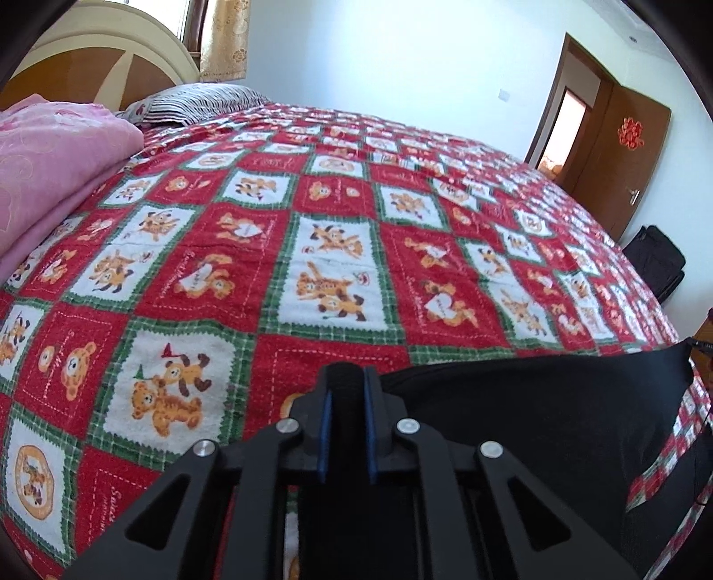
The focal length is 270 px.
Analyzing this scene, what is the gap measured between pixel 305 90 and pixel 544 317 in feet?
6.931

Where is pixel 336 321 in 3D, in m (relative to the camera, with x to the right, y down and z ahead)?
(-0.008, 0.011, 0.180)

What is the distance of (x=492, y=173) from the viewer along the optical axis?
65.0 cm

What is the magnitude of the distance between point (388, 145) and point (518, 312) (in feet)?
1.722

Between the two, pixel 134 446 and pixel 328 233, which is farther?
pixel 328 233

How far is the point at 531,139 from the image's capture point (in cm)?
168.0

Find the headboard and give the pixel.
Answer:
[89, 72]

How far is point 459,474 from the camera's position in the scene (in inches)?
2.38

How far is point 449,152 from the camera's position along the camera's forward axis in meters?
0.694

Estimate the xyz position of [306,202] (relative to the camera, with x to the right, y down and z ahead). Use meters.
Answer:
(-0.046, -0.113, 0.287)

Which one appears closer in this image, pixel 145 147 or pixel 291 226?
pixel 291 226

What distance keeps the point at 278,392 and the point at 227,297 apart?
0.079m

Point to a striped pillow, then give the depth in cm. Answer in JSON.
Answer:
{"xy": [201, 101], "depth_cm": 58.8}

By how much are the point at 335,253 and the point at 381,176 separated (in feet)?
0.717

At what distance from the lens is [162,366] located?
5.08 inches

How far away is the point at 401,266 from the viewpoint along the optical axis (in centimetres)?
23.7

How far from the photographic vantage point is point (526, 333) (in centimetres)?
21.0

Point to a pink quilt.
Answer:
(54, 170)

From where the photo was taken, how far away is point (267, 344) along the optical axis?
158 millimetres
